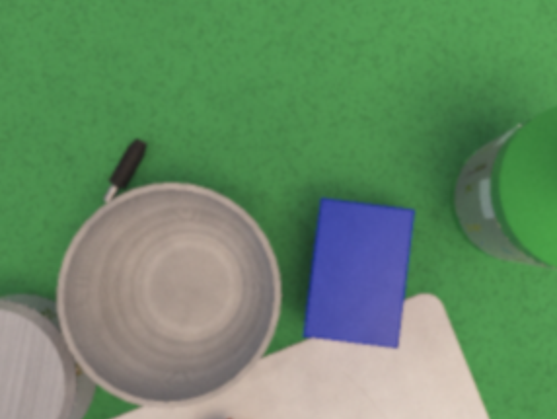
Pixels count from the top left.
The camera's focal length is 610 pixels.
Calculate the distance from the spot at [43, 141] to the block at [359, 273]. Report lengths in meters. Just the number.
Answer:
0.197
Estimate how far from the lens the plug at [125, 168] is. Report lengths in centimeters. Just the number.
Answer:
34.5
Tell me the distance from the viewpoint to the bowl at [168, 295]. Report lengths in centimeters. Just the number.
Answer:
34.3
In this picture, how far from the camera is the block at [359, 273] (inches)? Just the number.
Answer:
11.6
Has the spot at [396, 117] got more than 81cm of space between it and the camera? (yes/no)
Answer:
No.
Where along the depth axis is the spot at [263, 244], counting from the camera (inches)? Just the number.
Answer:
11.8
